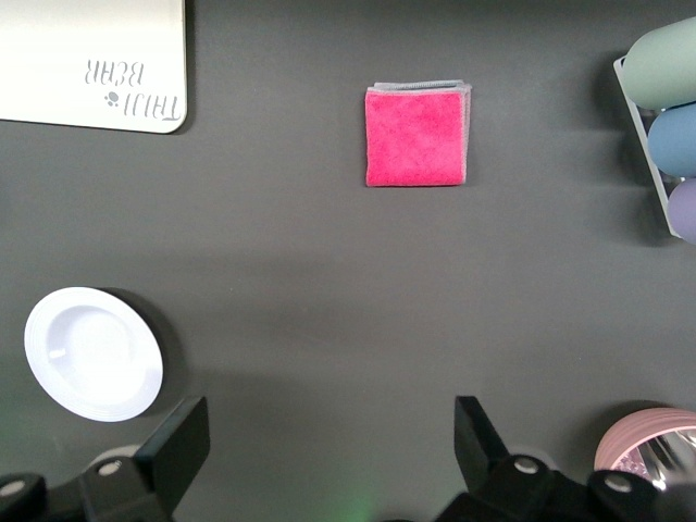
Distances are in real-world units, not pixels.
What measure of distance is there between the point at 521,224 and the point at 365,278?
212mm

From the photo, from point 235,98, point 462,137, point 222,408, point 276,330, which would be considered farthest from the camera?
point 222,408

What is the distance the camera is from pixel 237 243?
0.583 m

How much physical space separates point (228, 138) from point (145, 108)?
11.9cm

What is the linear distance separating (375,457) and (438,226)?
36.6 centimetres

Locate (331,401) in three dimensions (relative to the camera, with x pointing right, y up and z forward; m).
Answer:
(-0.031, -0.208, 0.627)

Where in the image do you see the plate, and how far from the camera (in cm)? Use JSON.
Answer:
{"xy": [94, 355], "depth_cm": 64.4}

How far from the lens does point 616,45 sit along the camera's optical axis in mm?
469

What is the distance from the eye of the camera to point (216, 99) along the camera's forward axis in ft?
1.763

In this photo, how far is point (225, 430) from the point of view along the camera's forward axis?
26.13 inches

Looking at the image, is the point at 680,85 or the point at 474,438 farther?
the point at 680,85

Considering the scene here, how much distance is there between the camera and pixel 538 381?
580 millimetres

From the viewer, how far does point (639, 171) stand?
1.636ft

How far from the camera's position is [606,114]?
0.487m

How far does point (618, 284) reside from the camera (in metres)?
0.535

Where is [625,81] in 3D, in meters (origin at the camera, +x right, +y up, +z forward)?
(0.284, 0.188, 0.432)

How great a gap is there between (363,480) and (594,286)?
1.449 ft

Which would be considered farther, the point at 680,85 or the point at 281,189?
the point at 281,189
